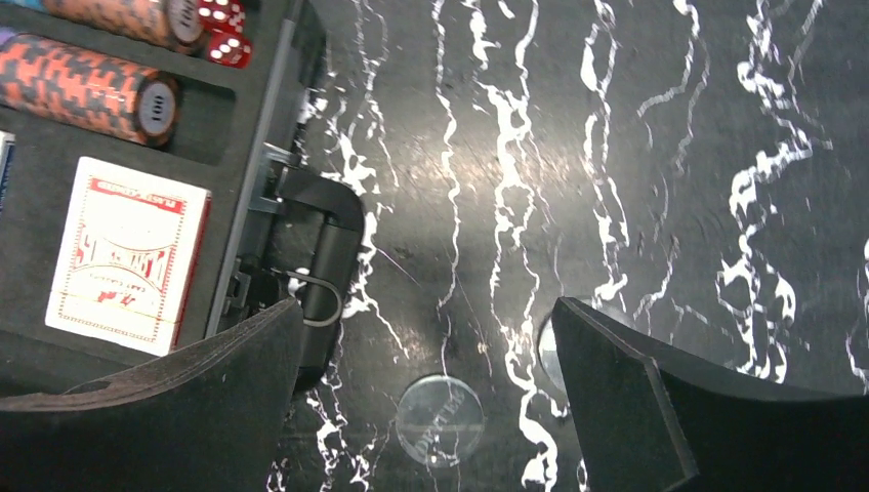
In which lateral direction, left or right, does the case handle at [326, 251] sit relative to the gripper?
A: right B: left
B
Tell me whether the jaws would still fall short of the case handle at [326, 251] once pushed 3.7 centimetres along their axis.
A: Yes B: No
A
